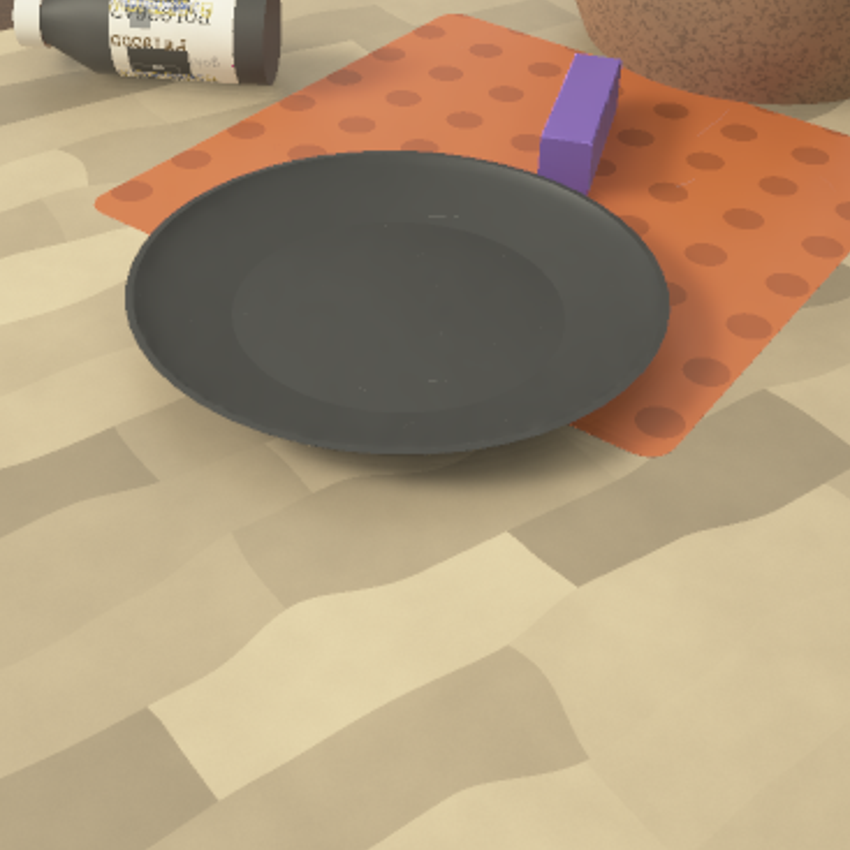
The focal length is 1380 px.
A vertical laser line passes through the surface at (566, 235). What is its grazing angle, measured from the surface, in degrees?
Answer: 71 degrees.
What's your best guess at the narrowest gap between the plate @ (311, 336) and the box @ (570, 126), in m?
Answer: 0.012 metres.
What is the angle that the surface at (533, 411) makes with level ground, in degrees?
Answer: 20 degrees.
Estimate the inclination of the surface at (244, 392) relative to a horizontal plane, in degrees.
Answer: 18 degrees.
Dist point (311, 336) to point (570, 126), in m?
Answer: 0.172 metres.
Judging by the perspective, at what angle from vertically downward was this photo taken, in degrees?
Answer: 51 degrees.
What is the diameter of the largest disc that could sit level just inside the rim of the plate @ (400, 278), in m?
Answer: 0.204 metres.
